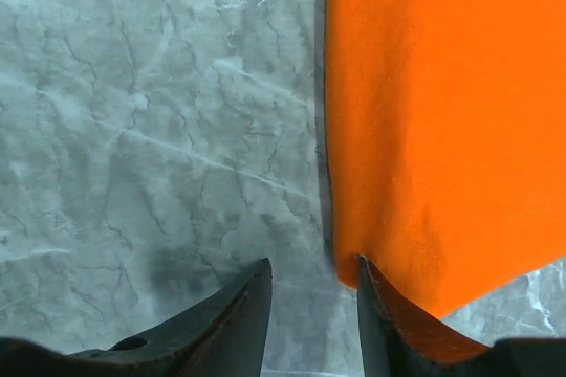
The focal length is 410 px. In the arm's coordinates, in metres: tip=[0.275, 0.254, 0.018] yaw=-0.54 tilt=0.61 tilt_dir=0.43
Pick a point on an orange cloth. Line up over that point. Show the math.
Orange cloth: at (490, 96)
Going straight down, the gripper lands at: (305, 258)
Gap right in the image: about 0.069 m
Gap up in the image: about 0.058 m
Image right, in the arm's axes = (cos(yaw), sin(yaw)) = (cos(-0.54), sin(-0.54)) = (0.858, -0.514)
Image up, in the arm's axes = (-sin(yaw), cos(yaw)) = (0.514, 0.858)
Move = gap right * image right + gap up * image up = 0.069 * (0.858, -0.514) + 0.058 * (0.514, 0.858) = (0.089, 0.014) m
Target = tip + move = (0.275, 0.254) + (0.089, 0.014) = (0.364, 0.268) m
Length of the move = sqrt(0.089^2 + 0.014^2) = 0.090 m
Lined up to begin with (within 0.02 m)? 0.090 >= 0.02, so no
